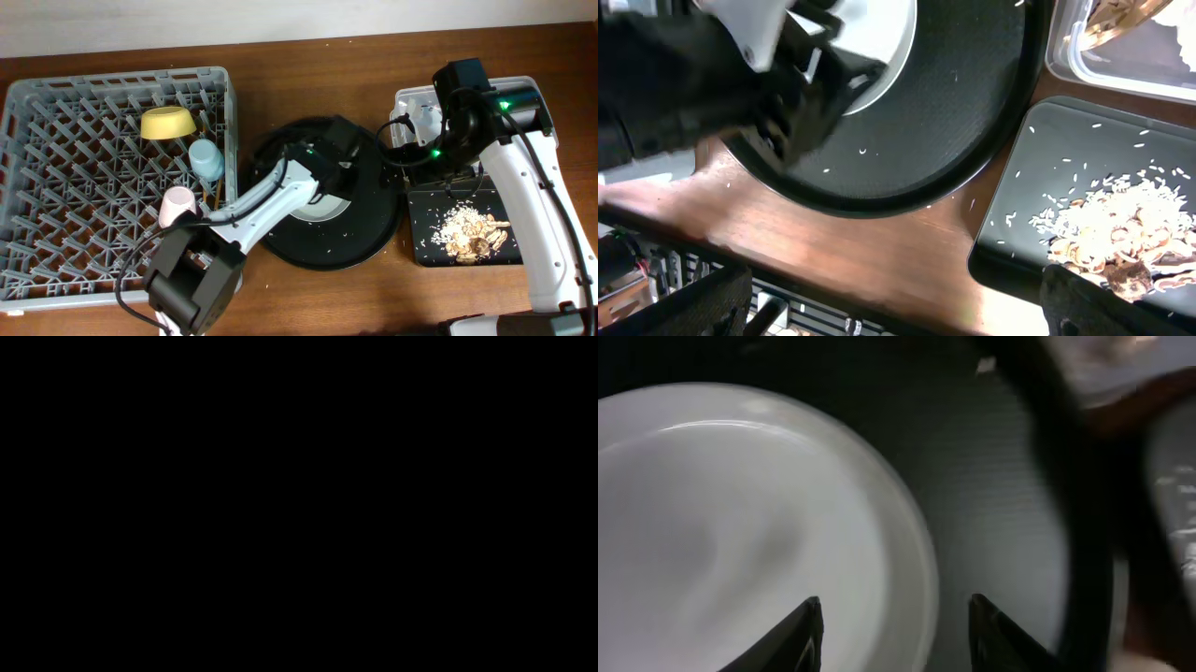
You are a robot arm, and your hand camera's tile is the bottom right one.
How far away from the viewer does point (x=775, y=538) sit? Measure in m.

~0.147 m

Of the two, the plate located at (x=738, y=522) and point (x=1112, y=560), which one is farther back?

point (x=1112, y=560)

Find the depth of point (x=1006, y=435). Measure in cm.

~16.7 cm

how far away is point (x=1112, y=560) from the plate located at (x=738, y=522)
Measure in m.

~0.205 m

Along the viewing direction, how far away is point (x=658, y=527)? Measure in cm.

~13.6 cm

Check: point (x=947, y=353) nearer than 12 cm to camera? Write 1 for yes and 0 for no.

0

